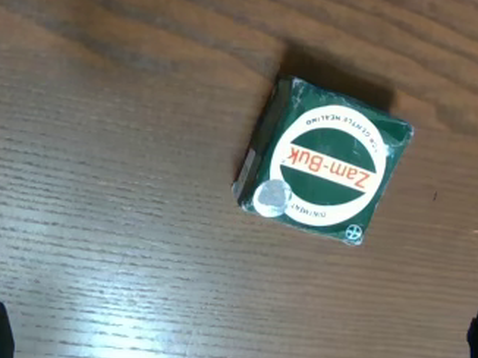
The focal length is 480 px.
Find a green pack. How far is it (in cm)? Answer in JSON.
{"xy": [329, 143], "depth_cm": 20.9}
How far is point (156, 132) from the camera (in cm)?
21.7
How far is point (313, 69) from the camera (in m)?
0.23
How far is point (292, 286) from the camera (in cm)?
25.3
